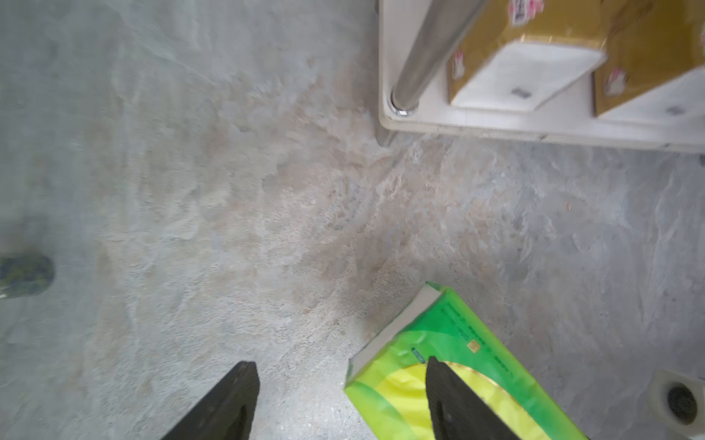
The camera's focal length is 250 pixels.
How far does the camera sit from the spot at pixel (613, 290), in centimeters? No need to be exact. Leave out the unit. 30
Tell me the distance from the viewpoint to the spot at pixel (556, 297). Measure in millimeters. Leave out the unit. 294
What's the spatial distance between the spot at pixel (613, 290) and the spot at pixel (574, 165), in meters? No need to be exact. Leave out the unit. 0.15
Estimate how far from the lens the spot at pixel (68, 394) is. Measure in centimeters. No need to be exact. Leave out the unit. 24
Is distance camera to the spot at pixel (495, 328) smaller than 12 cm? no
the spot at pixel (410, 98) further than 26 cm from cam no
